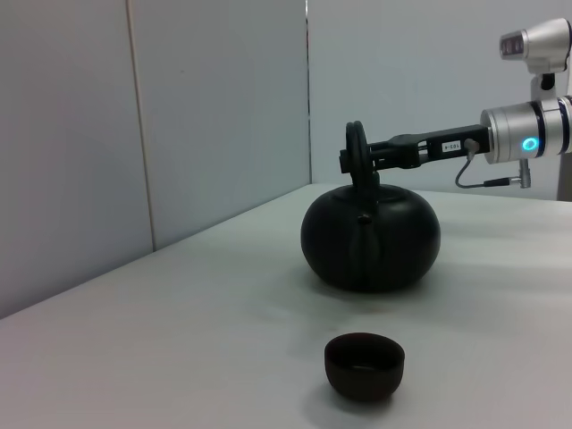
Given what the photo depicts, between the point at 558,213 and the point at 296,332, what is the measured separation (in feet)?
1.56

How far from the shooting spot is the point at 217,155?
74.7 cm

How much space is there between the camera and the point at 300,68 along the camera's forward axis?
0.92 m

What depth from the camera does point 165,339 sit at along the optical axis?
44.4 cm

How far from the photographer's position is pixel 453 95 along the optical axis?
84.5cm

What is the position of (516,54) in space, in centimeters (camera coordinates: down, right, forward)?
(-14.5, 21.1, 49.2)

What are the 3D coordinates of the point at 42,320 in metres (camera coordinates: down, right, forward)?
(0.093, -0.212, 0.492)

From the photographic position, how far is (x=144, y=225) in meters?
0.64

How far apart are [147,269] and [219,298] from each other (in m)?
0.12

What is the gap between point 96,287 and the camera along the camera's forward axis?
561 millimetres

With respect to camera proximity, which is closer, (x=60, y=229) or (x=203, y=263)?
(x=60, y=229)

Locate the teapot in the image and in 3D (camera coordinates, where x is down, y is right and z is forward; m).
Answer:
(371, 237), at (0.018, 0.080, 0.473)

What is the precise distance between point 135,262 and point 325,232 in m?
0.25

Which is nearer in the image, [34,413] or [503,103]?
[34,413]

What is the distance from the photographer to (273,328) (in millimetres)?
453

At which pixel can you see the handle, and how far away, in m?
(356, 135), 0.491 m

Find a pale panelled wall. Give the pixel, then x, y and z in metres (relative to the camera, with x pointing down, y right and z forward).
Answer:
[214,117], at (-0.133, -0.088, 0.730)

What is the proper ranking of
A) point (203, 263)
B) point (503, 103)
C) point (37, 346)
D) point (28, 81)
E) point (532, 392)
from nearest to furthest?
point (532, 392) < point (37, 346) < point (28, 81) < point (203, 263) < point (503, 103)

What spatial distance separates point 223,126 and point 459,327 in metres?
0.44

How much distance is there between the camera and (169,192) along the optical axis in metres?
0.67
